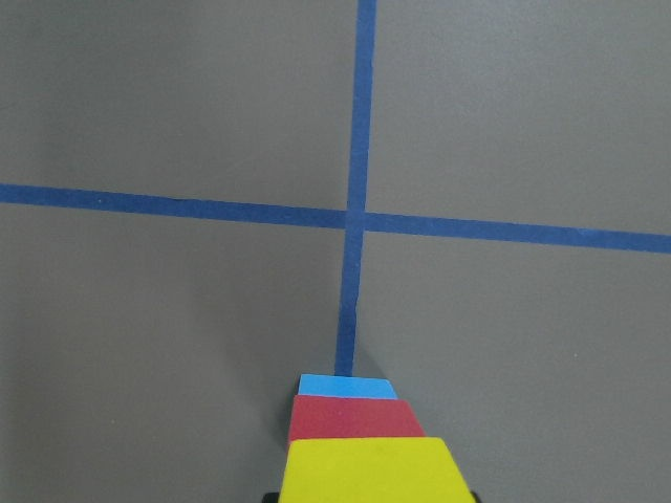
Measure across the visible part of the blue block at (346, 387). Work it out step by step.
Physical size ≈ 4.8 cm
Edges: (299, 384), (394, 390)
Size in the image = √((394 - 299)² + (390 - 384)²) = 95 px
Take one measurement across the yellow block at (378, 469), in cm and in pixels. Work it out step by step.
Physical size ≈ 5.2 cm
Edges: (285, 469), (458, 469)
Size in the image = 458 - 285 = 173 px
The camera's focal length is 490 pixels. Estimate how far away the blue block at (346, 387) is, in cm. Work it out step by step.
Depth = focal length · physical size / size in the image = 490 · 4.8 / 95 = 24.8 cm
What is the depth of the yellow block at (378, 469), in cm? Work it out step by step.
Depth = focal length · physical size / size in the image = 490 · 5.2 / 173 = 14.7 cm
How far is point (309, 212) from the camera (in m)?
0.263
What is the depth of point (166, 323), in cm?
26.4
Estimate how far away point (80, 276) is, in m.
0.262
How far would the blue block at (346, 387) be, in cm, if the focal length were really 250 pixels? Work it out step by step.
Depth = focal length · physical size / size in the image = 250 · 4.8 / 95 = 12.6 cm
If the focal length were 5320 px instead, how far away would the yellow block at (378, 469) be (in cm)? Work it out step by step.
Depth = focal length · physical size / size in the image = 5320 · 5.2 / 173 = 159.9 cm
